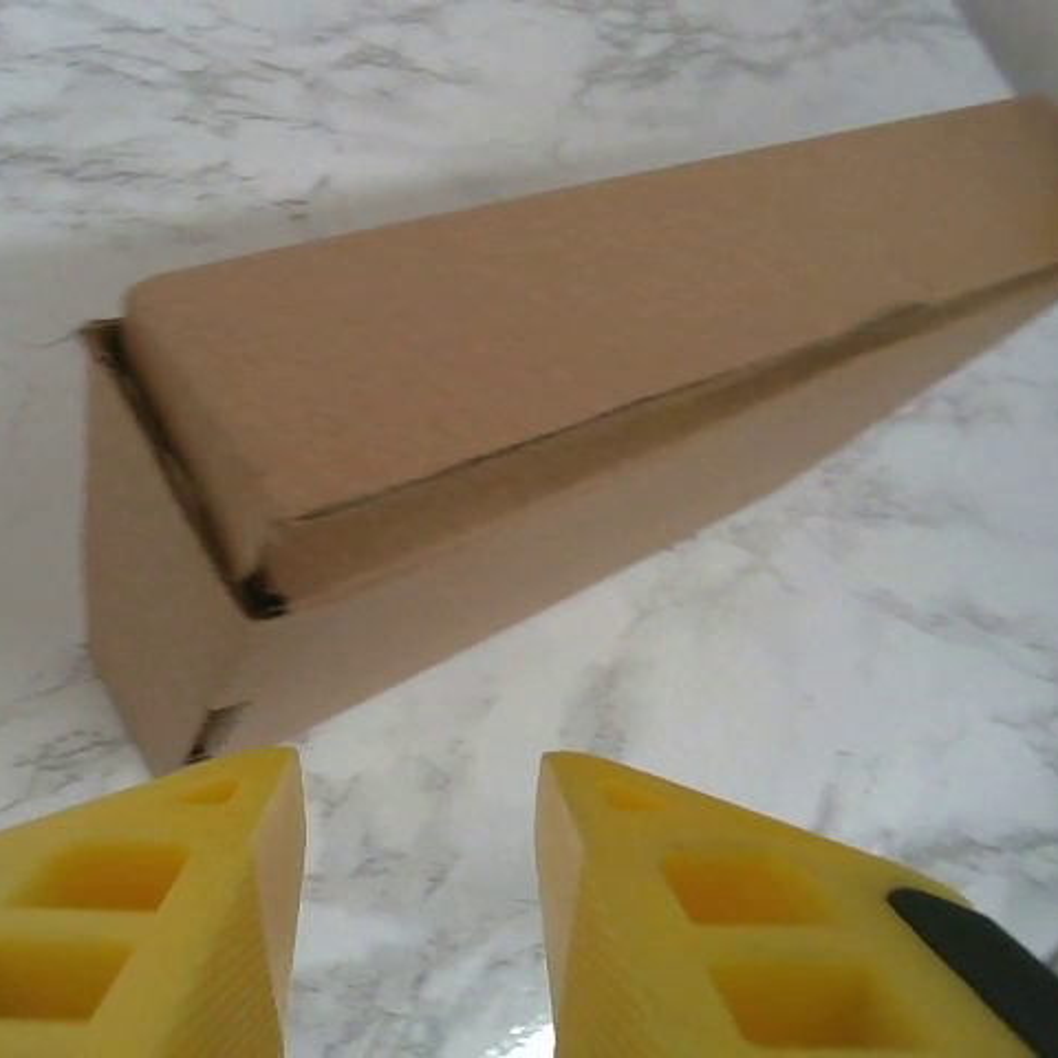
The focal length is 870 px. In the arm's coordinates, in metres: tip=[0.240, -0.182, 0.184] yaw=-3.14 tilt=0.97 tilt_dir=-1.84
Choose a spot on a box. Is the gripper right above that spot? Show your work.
Box: pixel (594, 375)
Where the gripper would land: (199, 849)
Gap right in the image ≈ 0.031 m
Gap up in the image ≈ 0.067 m
Image right, in the arm's axes = (cos(yaw), sin(yaw)) = (cos(-3.14), sin(-3.14)) = (-1.000, -0.002)
Image up, in the arm's axes = (-sin(yaw), cos(yaw)) = (0.002, -1.000)
Move = gap right · image right + gap up · image up = 0.031 · (-1.000, -0.002) + 0.067 · (0.002, -1.000) = (-0.031, -0.067) m
New position = tip + move = (0.240, -0.182) + (-0.031, -0.067) = (0.209, -0.249) m
Length of the move = √((-0.031)² + (-0.067)²) = 0.074 m
Lined up (within 0.02 m)? 0.074 ≥ 0.02, so no
